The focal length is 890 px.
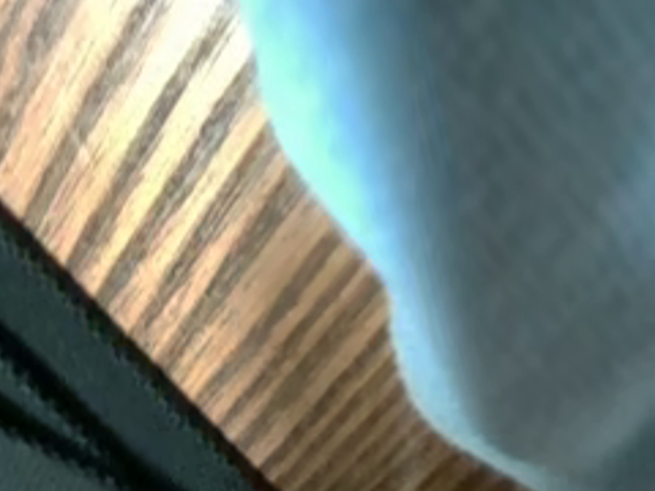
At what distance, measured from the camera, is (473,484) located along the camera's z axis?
0.086 metres

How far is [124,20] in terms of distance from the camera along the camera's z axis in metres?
0.078

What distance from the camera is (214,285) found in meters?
0.086

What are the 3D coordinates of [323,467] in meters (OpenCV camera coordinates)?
(0.000, 0.023, 0.091)

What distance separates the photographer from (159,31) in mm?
77

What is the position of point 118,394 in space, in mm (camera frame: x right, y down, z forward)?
(-22, 16, 95)

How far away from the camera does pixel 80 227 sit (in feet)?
0.287

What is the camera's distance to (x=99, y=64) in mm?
80

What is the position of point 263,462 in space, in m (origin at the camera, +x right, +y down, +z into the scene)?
(-0.007, 0.023, 0.093)

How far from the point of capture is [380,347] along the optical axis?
83mm

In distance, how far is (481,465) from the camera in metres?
0.085

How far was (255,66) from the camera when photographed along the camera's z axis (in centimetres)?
7.6
